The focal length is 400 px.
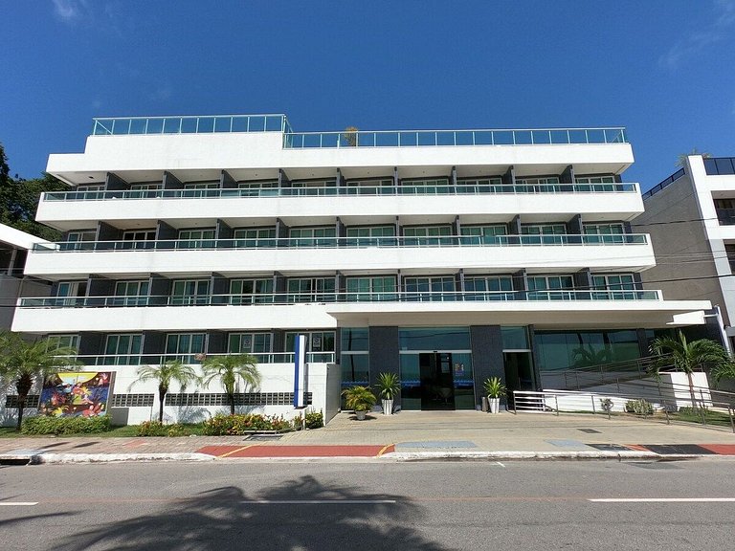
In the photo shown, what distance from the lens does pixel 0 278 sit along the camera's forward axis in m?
26.7

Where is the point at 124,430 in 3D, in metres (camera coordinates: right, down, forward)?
(-10.52, 6.74, 17.52)

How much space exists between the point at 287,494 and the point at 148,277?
21.3 meters

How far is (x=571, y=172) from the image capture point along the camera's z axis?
25.5m

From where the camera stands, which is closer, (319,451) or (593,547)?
(593,547)

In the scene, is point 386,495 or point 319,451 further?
point 319,451

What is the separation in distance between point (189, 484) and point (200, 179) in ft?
72.8

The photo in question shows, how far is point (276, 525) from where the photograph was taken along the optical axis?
602 centimetres

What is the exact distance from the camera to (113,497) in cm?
775

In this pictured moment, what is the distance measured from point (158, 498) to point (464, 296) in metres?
18.8

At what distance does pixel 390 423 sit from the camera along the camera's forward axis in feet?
59.6

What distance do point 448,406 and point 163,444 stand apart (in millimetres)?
14159

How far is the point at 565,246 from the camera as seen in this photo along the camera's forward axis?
2378cm

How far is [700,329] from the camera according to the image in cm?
2548

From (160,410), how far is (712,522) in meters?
19.8

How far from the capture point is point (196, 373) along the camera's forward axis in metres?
20.1

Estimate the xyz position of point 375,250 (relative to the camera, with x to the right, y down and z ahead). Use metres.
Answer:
(0.48, -1.48, 23.66)

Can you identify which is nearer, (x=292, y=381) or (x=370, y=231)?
(x=292, y=381)

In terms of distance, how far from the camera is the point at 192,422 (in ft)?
63.2

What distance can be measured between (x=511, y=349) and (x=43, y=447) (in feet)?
70.8

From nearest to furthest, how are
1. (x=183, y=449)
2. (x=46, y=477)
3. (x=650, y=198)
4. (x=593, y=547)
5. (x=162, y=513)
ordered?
(x=593, y=547), (x=162, y=513), (x=46, y=477), (x=183, y=449), (x=650, y=198)

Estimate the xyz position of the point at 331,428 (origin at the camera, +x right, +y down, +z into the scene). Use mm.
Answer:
(-1546, 6575, 17406)

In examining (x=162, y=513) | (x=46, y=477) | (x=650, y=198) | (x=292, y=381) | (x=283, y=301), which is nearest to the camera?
(x=162, y=513)
